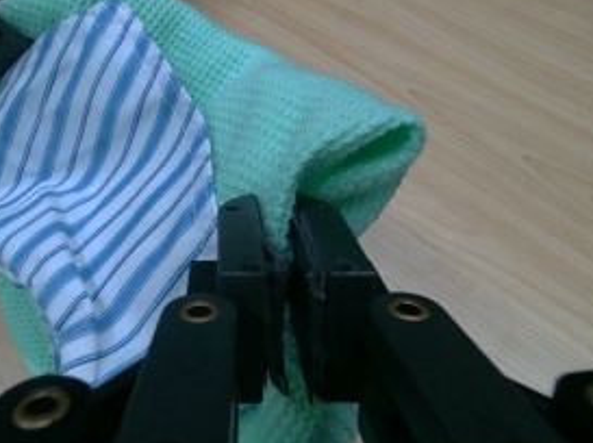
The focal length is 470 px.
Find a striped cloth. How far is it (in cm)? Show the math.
Location: (77, 196)
Opposite edges: (6, 272), (194, 104)
Span in the image = sqrt((194 - 6)^2 + (272 - 104)^2) = 252 px
Physical span ≈ 7.0 cm
Depth = focal length * physical span / span in the image = 470 * 7.0 / 252 = 13.1 cm
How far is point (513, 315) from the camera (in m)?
0.22
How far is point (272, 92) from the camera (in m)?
0.12
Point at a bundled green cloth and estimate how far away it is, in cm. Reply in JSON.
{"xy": [309, 140], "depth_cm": 9.8}
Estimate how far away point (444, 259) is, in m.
0.23
